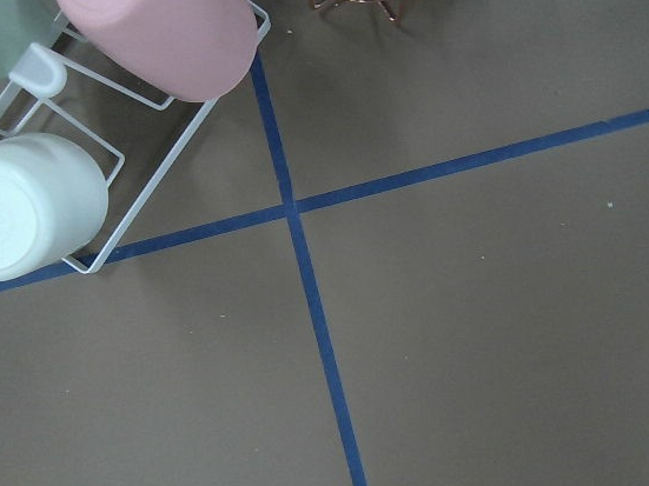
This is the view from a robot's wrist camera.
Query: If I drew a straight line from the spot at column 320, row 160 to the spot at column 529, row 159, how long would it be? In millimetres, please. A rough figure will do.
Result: 149 millimetres
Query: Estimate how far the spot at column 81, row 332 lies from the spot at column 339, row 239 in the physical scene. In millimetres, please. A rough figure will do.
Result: 200 millimetres
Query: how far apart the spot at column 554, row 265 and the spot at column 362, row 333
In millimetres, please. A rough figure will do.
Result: 145 millimetres
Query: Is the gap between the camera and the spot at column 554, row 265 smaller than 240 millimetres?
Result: no
